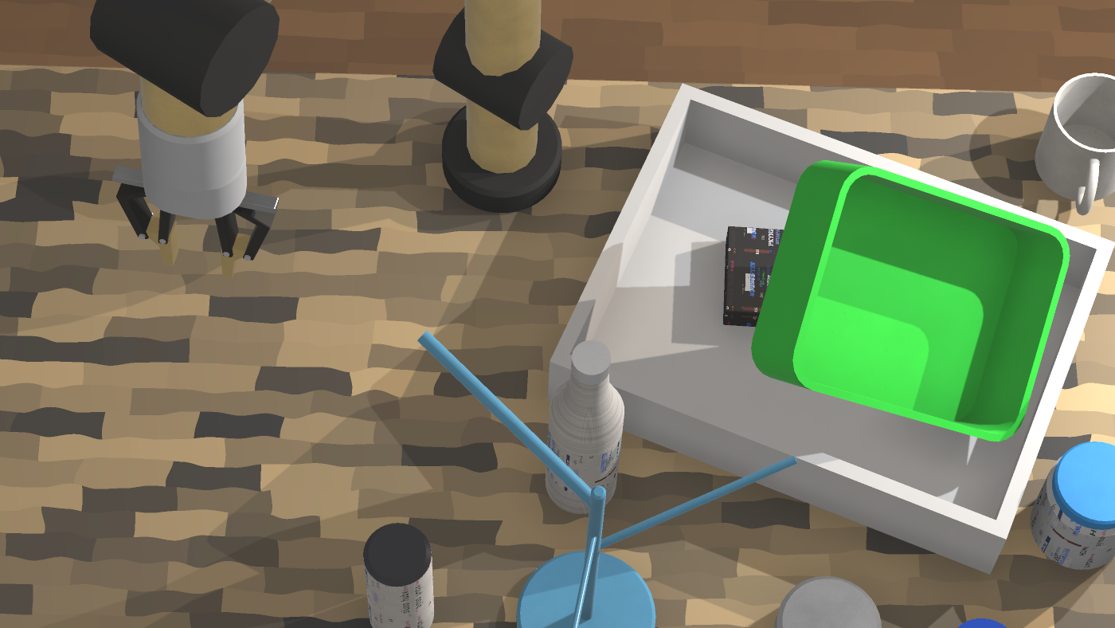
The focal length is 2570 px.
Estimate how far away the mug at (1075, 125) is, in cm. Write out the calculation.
Actual span ≈ 11.1 cm
Edge pixels: (1075, 76), (1075, 200)
Span in the image = 200 - 76 = 124 px
Distance from the camera = focal length * actual span / span in the image = 2570 * 11.1 / 124 = 230.1 cm
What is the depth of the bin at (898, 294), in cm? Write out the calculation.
Actual span ≈ 24.4 cm
Edge pixels: (776, 259), (1046, 337)
Span in the image = sqrt((1046 - 776)^2 + (337 - 259)^2) = 281 px
Distance from the camera = focal length * actual span / span in the image = 2570 * 24.4 / 281 = 223.2 cm
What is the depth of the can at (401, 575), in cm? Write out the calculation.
Actual span ≈ 5.1 cm
Edge pixels: (365, 577), (431, 574)
Span in the image = sqrt((431 - 365)^2 + (577 - 574)^2) = 66 px
Distance from the camera = focal length * actual span / span in the image = 2570 * 5.1 / 66 = 198.6 cm
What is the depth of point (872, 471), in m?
2.178
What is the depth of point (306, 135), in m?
2.322
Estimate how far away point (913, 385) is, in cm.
217.2
